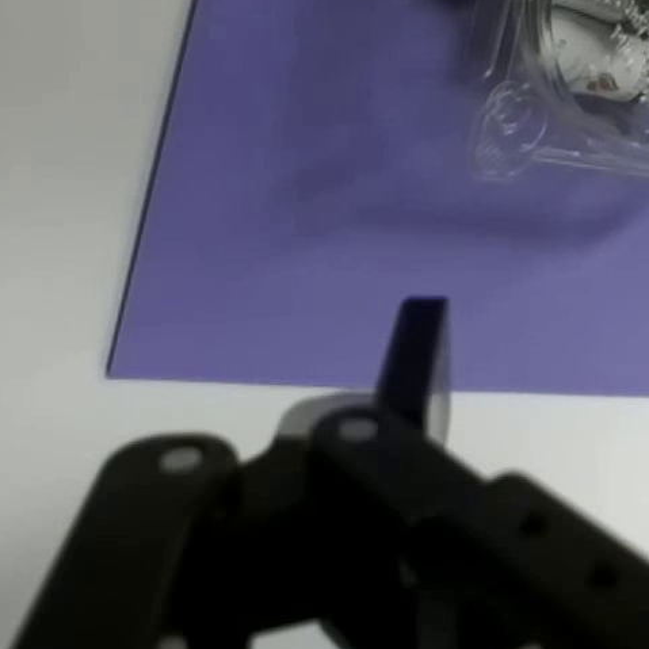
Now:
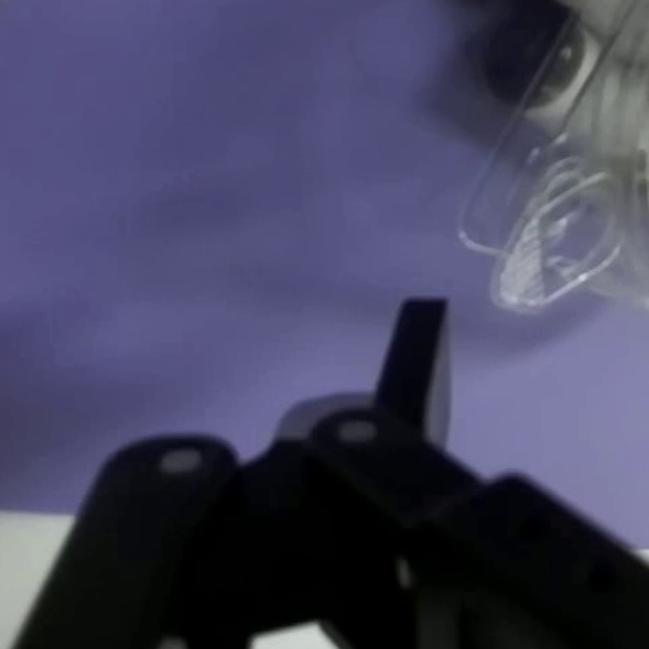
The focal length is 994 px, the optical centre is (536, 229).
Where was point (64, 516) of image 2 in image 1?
[297, 386]
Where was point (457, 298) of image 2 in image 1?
[524, 208]
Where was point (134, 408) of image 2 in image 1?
[320, 310]
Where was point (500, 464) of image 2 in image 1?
[607, 332]
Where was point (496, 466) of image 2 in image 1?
[605, 334]
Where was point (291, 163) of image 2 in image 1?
[373, 136]
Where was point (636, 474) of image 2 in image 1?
out of view
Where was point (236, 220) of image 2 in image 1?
[348, 179]
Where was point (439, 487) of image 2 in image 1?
on the gripper
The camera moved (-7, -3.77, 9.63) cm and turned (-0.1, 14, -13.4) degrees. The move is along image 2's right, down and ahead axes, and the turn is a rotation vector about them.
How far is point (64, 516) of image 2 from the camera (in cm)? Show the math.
Match in image 1: (297, 386)
Lens distortion: small
With the camera's turn undone = (297, 386) rotated by (0.1, -14, 13.4) degrees = (-14, 304)
Parallax in y = 304 - 516 = -212 px
Pixels from centre = 304 - 229 = 75 px
Depth = (focal length * move down - pixels from centre * move ahead) / parallax = (994 * (-3.77) - 75 * 9.63) / (-212) = (-3747.38 - 722.25) / (-212) = -4469.63 / (-212) = 21.1 cm
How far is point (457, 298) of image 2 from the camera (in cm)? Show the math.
Match in image 1: (524, 208)
Lens distortion: small
With the camera's turn undone = (524, 208) rotated by (0.1, -14, 13.4) degrees = (283, 174)
Parallax in x = 283 - 457 = -174 px
Pixels from centre = 283 - 536 = -253 px
Depth = (focal length * move right - pixels from centre * move ahead) / parallax = (994 * (-7) - (-253) * 9.63) / (-174) = (-6958 - (-2436.39)) / (-174) = -4521.61 / (-174) = 26.0 cm
